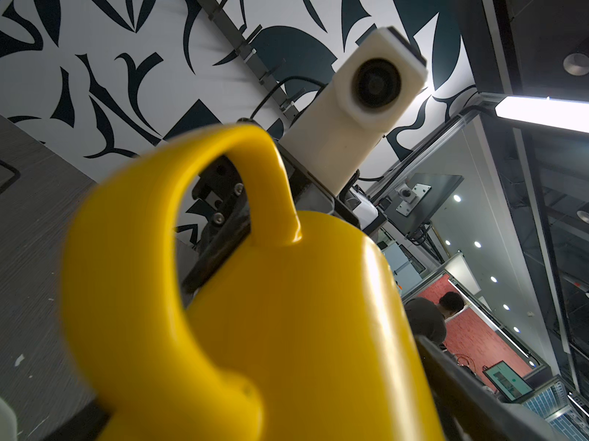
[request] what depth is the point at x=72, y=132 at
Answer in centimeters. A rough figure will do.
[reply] 56 cm
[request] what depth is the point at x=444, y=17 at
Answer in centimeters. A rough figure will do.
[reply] 62 cm
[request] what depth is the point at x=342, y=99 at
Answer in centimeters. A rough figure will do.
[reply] 12 cm
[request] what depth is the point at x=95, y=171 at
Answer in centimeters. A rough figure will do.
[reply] 61 cm
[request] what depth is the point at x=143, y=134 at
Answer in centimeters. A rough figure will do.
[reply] 60 cm
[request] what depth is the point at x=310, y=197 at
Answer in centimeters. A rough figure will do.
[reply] 13 cm
